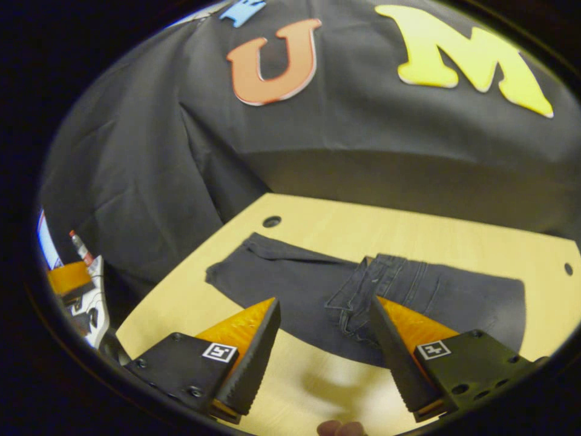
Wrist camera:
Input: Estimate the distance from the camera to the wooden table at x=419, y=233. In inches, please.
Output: 14.8 in
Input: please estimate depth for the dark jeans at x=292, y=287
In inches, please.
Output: 12.6 in
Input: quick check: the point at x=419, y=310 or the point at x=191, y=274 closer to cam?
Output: the point at x=419, y=310
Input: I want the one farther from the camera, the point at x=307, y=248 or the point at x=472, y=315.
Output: the point at x=307, y=248
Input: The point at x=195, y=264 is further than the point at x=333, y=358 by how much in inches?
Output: 10.3 in
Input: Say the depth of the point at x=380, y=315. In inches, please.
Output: 4.2 in
